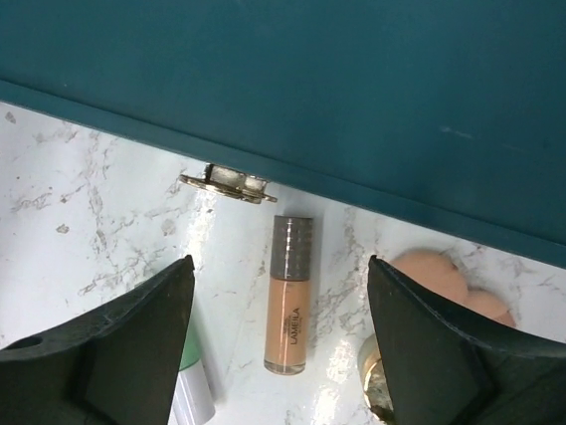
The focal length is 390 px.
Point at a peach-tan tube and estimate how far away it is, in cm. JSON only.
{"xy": [289, 287], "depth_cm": 28.2}
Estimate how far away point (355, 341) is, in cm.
30.8
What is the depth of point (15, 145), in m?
0.328
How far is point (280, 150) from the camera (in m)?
0.148
